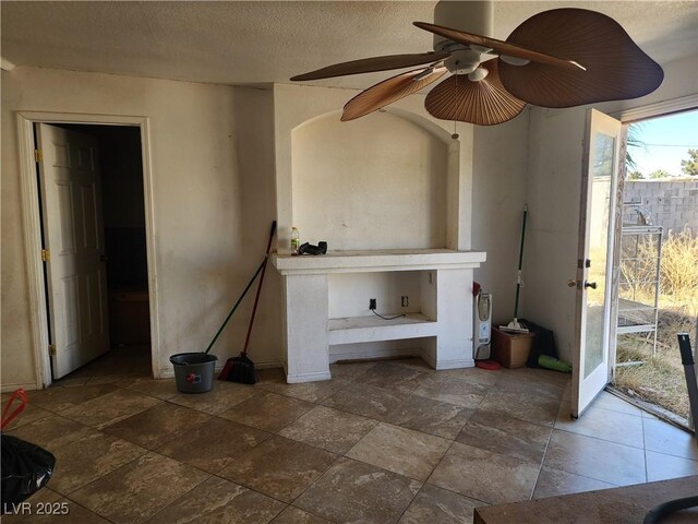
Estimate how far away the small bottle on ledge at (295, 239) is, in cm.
362.9
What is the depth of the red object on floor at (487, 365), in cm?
396.1
